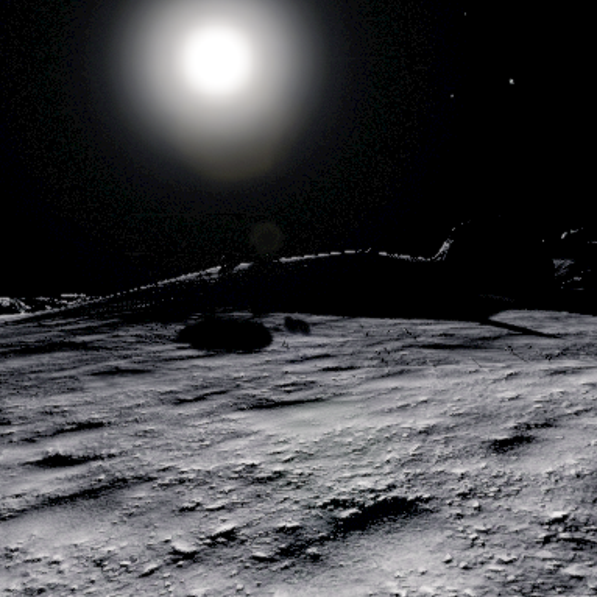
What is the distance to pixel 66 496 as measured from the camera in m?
3.75

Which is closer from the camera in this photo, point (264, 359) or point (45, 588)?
point (45, 588)

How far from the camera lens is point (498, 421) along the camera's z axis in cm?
414

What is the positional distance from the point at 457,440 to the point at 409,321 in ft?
26.7

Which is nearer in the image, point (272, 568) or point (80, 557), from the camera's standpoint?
point (272, 568)

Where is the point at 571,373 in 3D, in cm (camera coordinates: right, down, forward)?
(287, 80, 540)

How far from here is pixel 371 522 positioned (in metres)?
2.74

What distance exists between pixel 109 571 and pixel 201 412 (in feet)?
11.0

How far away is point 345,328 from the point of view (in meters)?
11.5

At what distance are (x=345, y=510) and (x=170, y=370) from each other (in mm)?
6113

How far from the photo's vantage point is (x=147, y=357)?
9807 mm

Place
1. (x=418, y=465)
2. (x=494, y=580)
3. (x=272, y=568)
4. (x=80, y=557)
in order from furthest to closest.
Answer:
(x=418, y=465), (x=80, y=557), (x=272, y=568), (x=494, y=580)

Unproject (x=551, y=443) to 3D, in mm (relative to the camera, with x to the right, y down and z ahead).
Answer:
(1729, 1004, 3527)

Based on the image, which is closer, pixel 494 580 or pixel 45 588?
pixel 494 580

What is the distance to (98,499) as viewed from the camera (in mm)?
3595

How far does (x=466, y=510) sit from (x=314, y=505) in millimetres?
870

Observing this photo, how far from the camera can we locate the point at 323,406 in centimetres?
550

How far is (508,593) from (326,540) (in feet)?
2.96

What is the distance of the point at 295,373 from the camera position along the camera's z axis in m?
7.60

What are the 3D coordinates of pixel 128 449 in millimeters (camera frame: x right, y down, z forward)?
(-1662, 1481, 4829)

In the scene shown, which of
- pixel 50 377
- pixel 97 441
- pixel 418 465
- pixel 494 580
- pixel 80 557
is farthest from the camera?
pixel 50 377

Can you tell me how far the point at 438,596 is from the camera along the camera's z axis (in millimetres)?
2075

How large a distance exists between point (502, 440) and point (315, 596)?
6.88 ft
